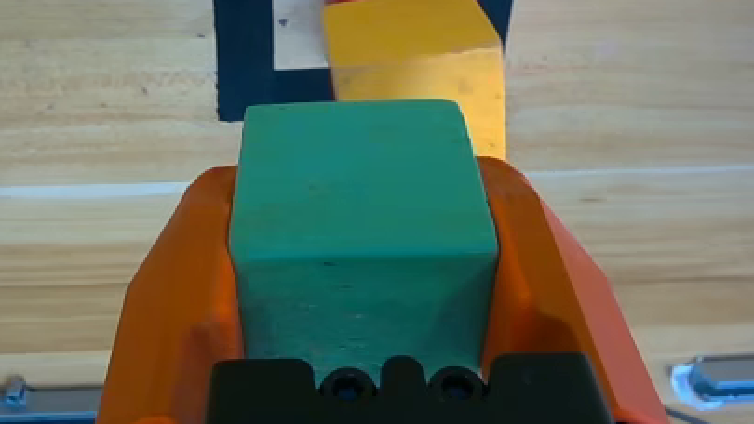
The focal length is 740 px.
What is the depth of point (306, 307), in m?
0.113
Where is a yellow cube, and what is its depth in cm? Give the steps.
Location: (423, 41)
Opposite edges: (332, 76), (503, 69)
Apparent span = sqrt((503 - 332)**2 + (76 - 69)**2) = 171 px
True span ~ 4.1 cm
Depth = focal length * true span / apparent span = 740 * 4.1 / 171 = 17.7 cm
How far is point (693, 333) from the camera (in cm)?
34.6
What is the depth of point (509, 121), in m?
0.276
